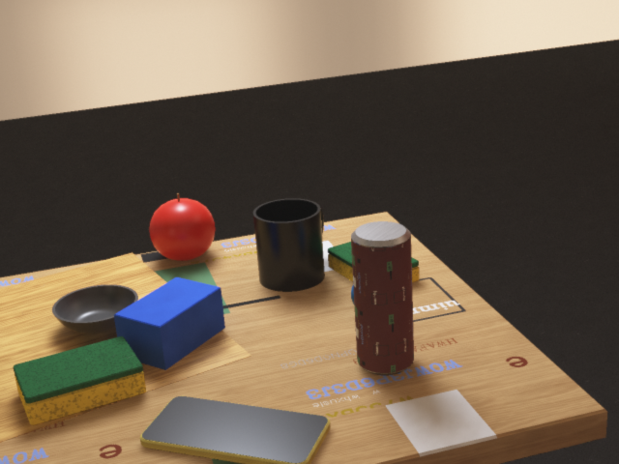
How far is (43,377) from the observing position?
33.14 inches

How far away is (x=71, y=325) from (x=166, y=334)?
122 mm

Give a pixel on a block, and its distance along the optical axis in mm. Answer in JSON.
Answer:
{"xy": [171, 321], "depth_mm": 892}

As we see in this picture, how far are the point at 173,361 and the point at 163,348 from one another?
0.022m

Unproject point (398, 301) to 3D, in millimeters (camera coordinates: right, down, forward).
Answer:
(79, 61, 834)

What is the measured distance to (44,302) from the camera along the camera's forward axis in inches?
41.53

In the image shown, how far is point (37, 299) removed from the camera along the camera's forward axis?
1063 mm

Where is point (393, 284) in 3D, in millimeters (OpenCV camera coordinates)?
(73, 46, 826)

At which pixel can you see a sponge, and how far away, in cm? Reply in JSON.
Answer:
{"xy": [78, 380], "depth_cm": 83.3}

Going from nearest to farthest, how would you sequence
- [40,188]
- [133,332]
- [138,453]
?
1. [138,453]
2. [133,332]
3. [40,188]

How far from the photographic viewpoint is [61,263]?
3301 millimetres

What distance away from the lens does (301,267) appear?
3.383 feet

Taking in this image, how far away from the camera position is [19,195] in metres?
4.009

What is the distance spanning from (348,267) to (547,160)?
3.113m

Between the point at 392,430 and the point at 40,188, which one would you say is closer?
the point at 392,430

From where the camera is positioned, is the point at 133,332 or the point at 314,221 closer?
the point at 133,332

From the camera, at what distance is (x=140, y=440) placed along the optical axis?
783 mm

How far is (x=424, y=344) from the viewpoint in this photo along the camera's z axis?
2.994 feet

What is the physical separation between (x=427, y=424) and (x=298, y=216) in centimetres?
36.2
